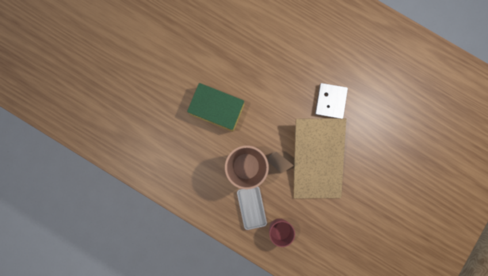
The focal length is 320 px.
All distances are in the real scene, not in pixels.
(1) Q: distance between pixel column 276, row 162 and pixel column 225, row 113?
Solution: 14 cm
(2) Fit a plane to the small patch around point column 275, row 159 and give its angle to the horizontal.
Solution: 73 deg
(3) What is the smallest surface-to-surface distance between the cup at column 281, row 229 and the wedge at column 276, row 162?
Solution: 9 cm
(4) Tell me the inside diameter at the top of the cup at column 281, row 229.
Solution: 5 cm
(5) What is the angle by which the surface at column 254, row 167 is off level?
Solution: 0 deg
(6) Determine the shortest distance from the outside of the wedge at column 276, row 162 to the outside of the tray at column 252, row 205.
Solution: 5 cm
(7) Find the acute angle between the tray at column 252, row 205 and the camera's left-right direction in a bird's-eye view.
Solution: 78 deg
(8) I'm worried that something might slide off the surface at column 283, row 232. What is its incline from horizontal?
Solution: 0 deg
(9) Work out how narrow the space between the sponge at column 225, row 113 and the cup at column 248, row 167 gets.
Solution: 4 cm
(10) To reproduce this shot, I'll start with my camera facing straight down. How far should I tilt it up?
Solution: 4 deg
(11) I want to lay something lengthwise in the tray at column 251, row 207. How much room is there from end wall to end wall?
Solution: 8 cm
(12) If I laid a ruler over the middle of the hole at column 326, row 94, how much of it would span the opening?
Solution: 1 cm
